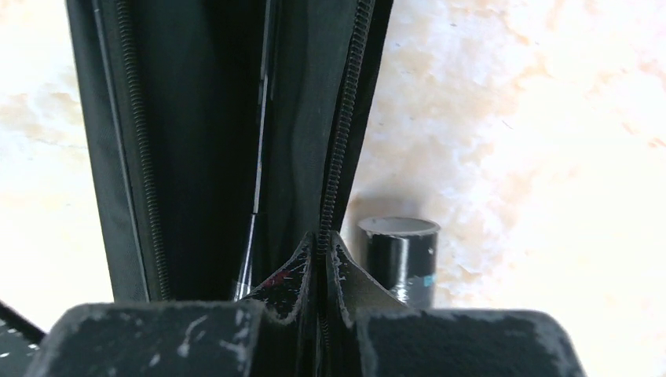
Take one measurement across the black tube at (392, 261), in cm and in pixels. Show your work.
Physical size ≈ 5.9 cm
Opposite edges: (361, 259), (435, 264)
Apparent size = sqrt((435 - 361)^2 + (264 - 259)^2) = 74 px
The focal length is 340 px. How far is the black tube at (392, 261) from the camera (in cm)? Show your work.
Depth = focal length * physical size / apparent size = 340 * 5.9 / 74 = 27.1 cm
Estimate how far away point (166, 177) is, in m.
0.159
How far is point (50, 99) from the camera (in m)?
0.283
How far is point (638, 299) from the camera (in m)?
0.357
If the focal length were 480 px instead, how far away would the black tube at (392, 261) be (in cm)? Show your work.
Depth = focal length * physical size / apparent size = 480 * 5.9 / 74 = 38.3 cm
